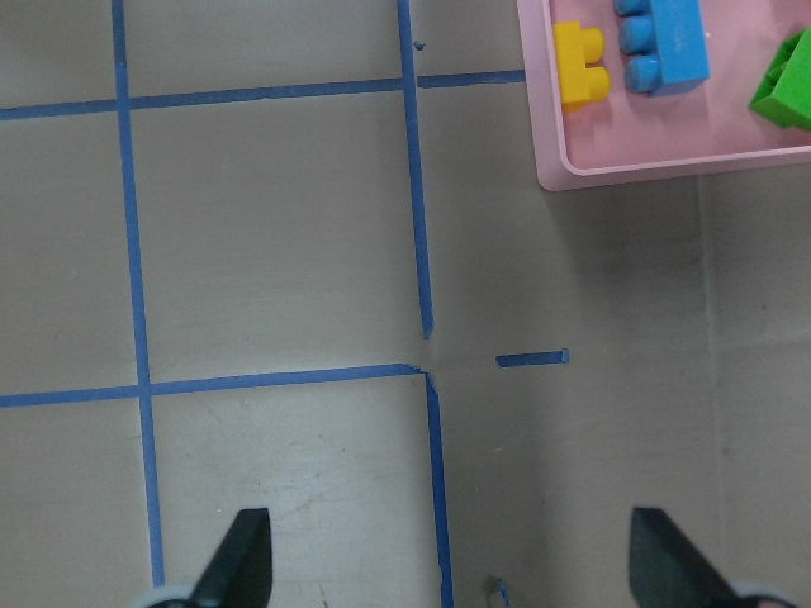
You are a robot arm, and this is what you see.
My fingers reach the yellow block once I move 12cm right, 23cm up and 33cm forward.
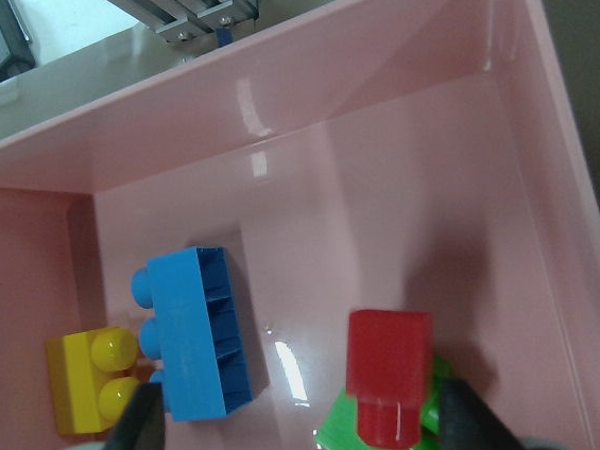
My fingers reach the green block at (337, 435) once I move 2cm right, 6cm down and 8cm forward.
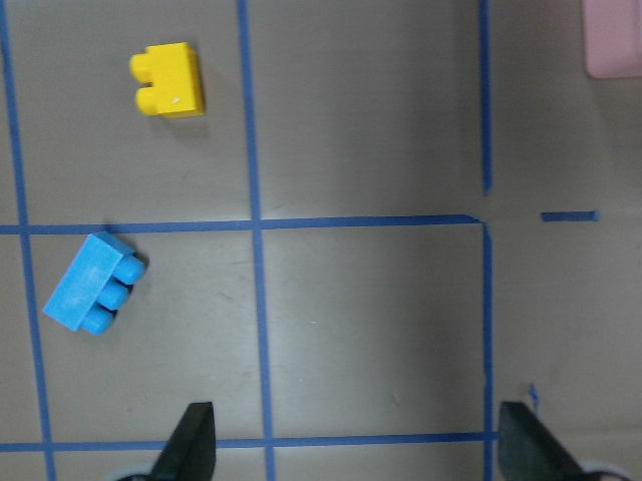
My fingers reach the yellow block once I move 16cm left, 19cm up and 29cm forward.
